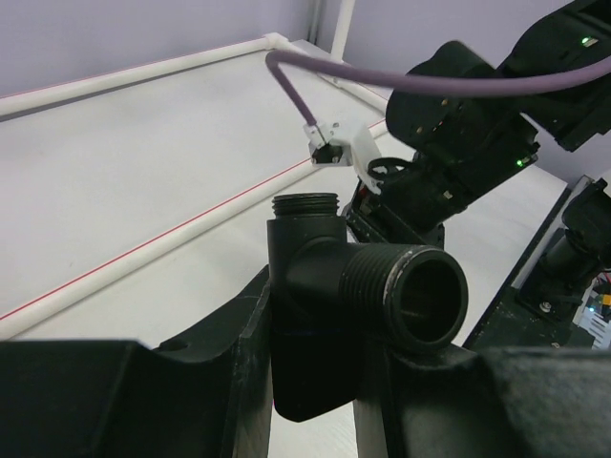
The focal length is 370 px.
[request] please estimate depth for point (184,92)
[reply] 27.8 inches
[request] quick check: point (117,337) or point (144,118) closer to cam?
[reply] Point (117,337)
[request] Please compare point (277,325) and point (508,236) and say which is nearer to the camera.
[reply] Point (277,325)
